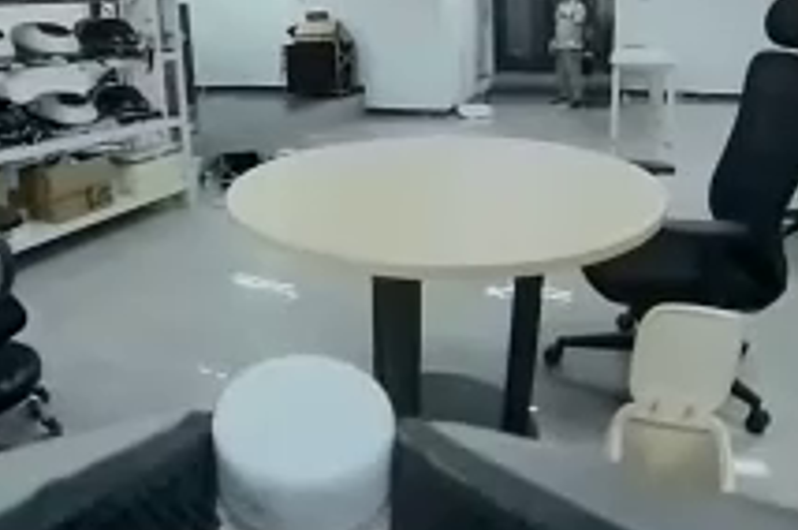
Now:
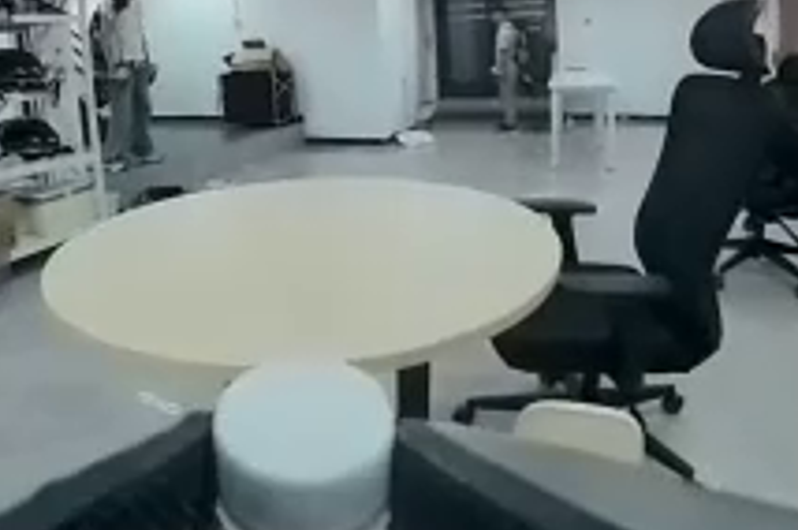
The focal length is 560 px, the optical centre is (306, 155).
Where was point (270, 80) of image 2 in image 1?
[333, 51]
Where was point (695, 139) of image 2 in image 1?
[765, 113]
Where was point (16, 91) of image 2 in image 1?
[115, 58]
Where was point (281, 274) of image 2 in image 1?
[441, 208]
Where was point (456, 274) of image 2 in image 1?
[587, 209]
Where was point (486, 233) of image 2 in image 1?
[599, 181]
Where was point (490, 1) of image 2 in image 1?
out of view
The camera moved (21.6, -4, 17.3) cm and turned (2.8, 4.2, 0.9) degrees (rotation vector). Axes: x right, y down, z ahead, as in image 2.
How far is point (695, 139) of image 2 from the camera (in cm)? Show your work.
Match in image 1: (765, 113)
Lens distortion: too large to triangulate
Estimated depth ≈ 114.3 cm
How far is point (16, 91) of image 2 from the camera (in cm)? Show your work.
Match in image 1: (115, 58)
Lens distortion: too large to triangulate
Estimated depth ≈ 258.3 cm
